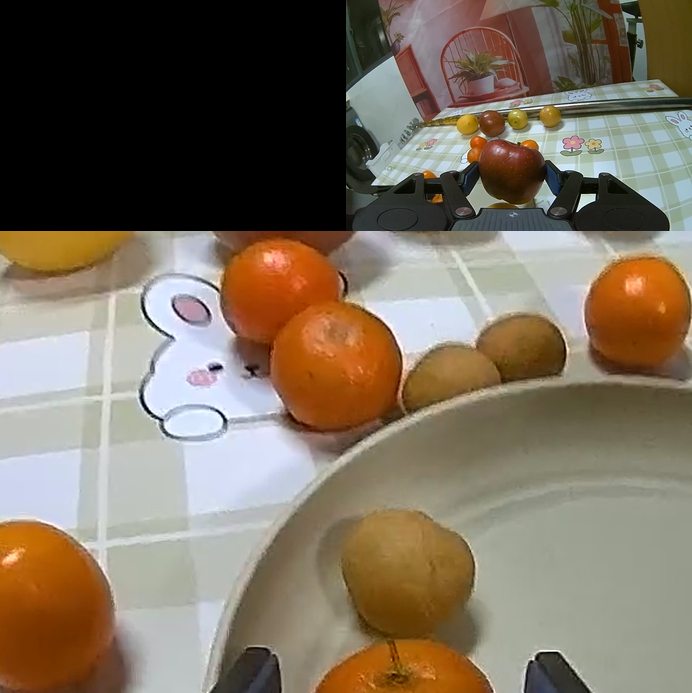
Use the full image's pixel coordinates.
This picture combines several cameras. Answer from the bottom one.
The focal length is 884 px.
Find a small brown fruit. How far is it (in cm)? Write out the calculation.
Pixel: (407, 571)
Opposite edges: (341, 574), (475, 574)
Span in pixels = 475 - 341 = 134 px
Real span ≈ 2.8 cm
Distance from the camera = focal length × real span / span in pixels = 884 × 2.8 / 134 = 18.5 cm
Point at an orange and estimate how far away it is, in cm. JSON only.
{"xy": [33, 603], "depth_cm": 16.5}
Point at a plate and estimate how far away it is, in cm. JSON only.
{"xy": [651, 476], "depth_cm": 23.1}
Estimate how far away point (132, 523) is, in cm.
22.4
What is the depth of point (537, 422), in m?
0.228
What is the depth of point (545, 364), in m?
0.261
